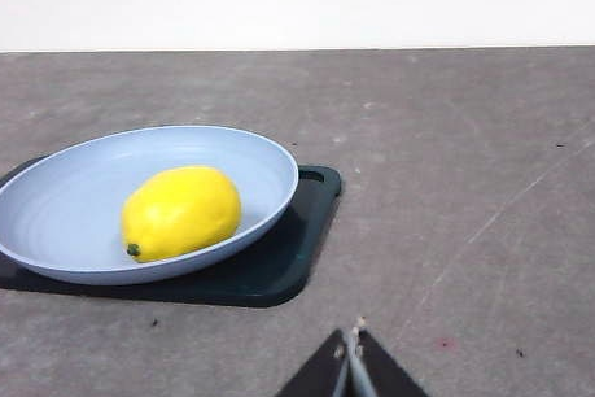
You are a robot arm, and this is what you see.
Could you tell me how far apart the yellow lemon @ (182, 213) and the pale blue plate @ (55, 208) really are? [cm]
roughly 14 cm

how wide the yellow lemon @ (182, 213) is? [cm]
roughly 7 cm

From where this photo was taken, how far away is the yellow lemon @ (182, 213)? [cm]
roughly 32 cm

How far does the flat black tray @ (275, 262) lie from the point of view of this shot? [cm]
roughly 36 cm

